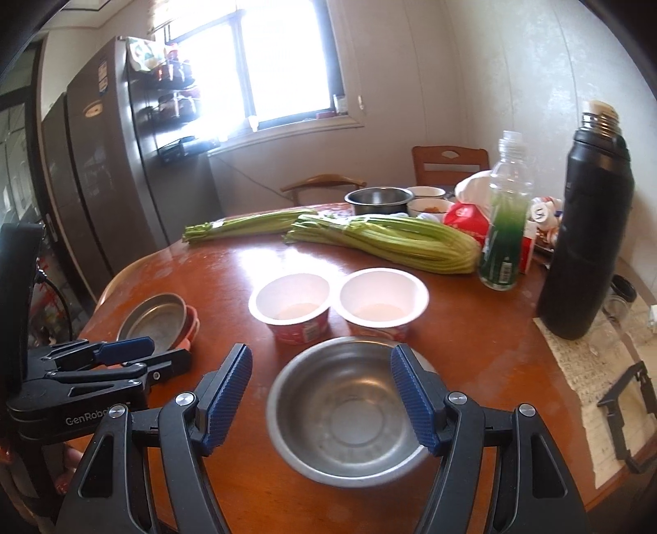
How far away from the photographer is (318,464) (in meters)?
0.161

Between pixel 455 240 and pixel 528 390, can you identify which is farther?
pixel 455 240

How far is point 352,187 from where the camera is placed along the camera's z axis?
133.7 cm

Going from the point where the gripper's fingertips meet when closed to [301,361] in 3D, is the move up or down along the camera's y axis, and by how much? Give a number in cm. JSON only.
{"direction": "down", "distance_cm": 3.9}

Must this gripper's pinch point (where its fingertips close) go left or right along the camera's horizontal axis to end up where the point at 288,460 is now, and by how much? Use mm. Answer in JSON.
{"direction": "left", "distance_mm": 27}

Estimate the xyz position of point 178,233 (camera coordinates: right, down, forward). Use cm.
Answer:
(-70.1, -22.7, 106.0)

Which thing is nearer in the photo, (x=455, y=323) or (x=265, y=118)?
(x=455, y=323)

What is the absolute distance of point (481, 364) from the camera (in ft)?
0.760

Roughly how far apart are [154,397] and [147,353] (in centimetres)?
12.6

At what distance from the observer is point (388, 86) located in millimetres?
1030

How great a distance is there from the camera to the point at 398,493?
14.5cm

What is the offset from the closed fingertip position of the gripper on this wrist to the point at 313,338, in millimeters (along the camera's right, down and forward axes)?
(-14, 33, 175)

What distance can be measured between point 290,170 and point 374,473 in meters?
1.452

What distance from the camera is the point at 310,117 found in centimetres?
122.9

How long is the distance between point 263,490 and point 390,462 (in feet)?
0.367

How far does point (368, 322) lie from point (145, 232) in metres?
1.057

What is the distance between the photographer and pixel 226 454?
19.0 centimetres

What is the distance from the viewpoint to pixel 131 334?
31.3 cm

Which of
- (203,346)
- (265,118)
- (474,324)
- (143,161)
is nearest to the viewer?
(474,324)

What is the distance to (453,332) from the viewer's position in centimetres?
27.9

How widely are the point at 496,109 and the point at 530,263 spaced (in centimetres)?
92.5

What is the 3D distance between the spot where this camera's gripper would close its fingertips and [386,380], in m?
0.127

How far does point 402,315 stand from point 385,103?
1.292 meters

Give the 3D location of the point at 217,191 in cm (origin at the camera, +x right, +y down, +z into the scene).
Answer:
(-67.0, -56.2, 141.1)

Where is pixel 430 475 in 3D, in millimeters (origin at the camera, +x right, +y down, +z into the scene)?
(88, 162, 150)

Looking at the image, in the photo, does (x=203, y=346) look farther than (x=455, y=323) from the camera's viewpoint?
Yes

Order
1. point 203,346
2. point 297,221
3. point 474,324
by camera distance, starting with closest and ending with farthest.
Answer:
1. point 474,324
2. point 203,346
3. point 297,221
